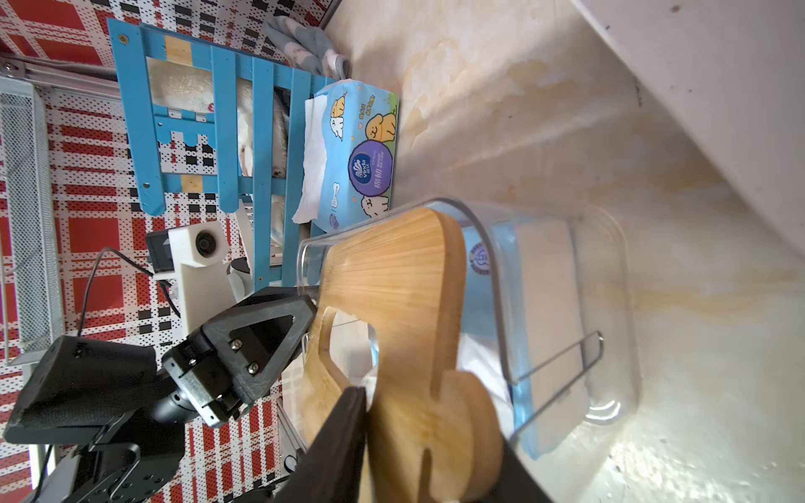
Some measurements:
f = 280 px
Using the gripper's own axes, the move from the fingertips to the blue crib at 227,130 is 20.7 cm left, 5.5 cm up and 27.8 cm forward.
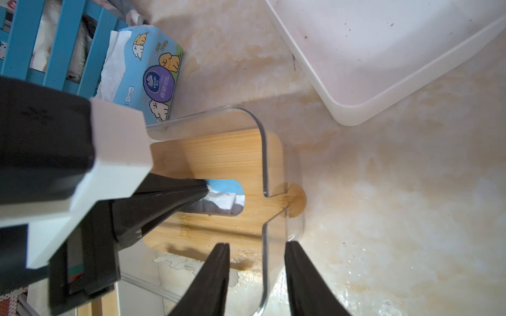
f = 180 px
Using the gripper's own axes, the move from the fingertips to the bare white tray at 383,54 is 12.1 cm right, 9.3 cm up and 12.9 cm forward.
